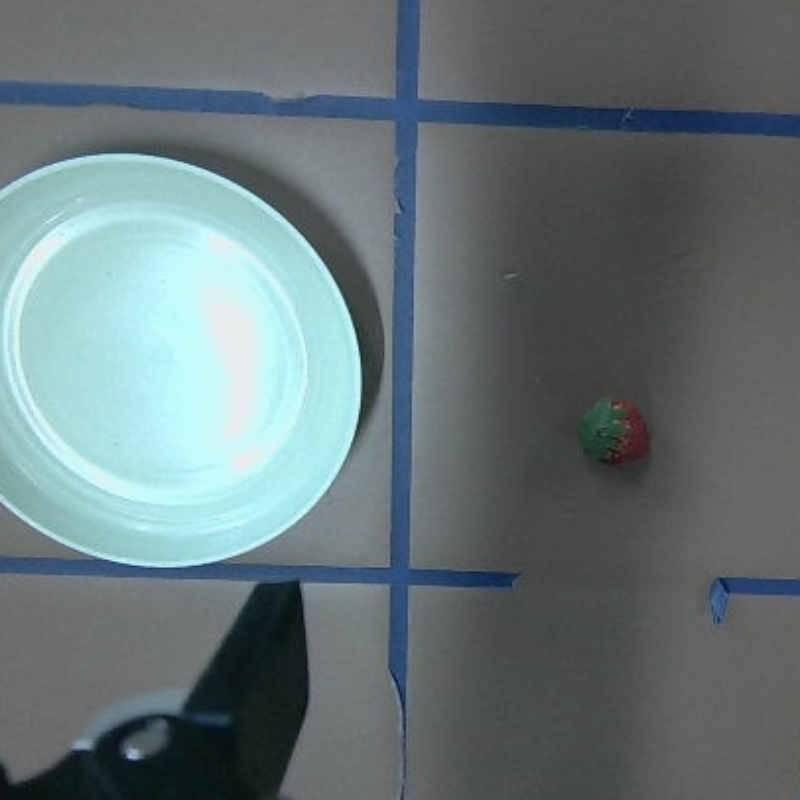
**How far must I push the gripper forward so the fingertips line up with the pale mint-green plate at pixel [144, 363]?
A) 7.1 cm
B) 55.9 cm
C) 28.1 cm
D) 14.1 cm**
C) 28.1 cm

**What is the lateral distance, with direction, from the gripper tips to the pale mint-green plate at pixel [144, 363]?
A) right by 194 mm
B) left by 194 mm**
B) left by 194 mm

